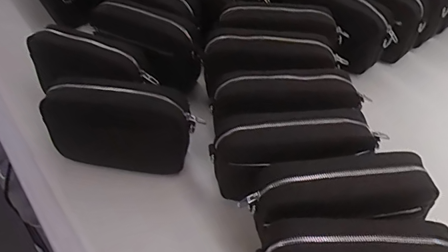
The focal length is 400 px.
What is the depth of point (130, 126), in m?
0.51
